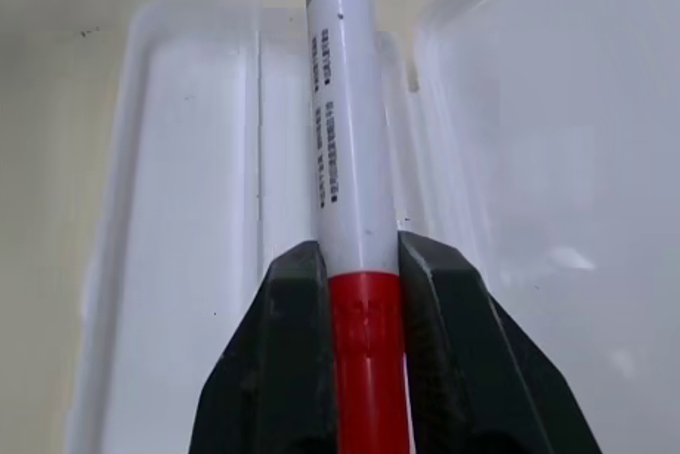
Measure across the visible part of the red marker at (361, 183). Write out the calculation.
Actual size ~ 1.2 cm
Opposite edges: (318, 187), (390, 181)
Size in pixels = sqrt((390 - 318)**2 + (187 - 181)**2) = 72 px
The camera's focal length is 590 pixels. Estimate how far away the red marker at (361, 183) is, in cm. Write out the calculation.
Depth = focal length * actual size / size in pixels = 590 * 1.2 / 72 = 9.8 cm
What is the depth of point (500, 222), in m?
0.168
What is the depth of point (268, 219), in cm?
17.5
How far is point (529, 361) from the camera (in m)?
0.067
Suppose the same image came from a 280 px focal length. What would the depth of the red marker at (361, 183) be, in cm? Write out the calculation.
Depth = focal length * actual size / size in pixels = 280 * 1.2 / 72 = 4.7 cm
